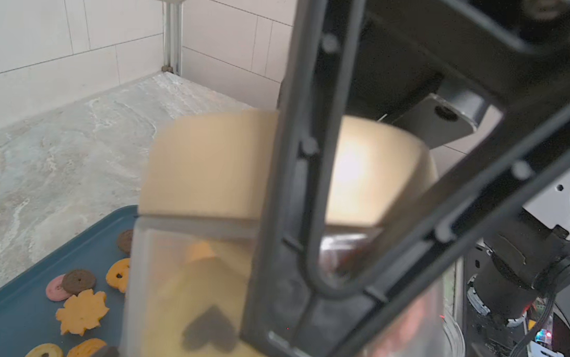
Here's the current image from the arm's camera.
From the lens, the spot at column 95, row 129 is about 60.0cm away.
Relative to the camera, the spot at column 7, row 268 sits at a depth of 38.5cm.
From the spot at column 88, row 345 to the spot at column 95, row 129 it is 37.4cm.
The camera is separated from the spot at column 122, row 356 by 8.5cm.
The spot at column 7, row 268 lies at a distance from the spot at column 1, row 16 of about 37.1cm.
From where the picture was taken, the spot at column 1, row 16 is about 52.5cm away.
